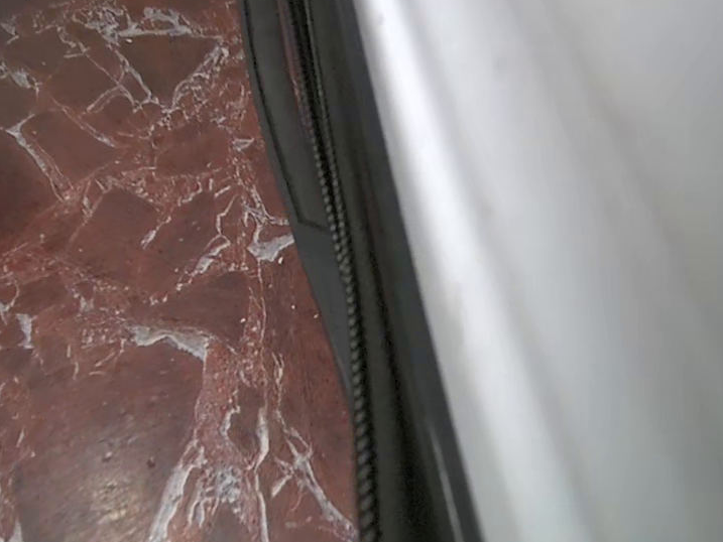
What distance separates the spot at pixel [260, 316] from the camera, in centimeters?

24.4cm

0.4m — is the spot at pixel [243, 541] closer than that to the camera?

yep

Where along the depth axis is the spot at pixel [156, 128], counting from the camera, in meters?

0.294m

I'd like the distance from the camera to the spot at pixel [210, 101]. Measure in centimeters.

29.9cm

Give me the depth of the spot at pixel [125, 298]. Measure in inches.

10.0in

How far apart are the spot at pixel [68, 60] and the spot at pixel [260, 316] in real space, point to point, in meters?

0.166m

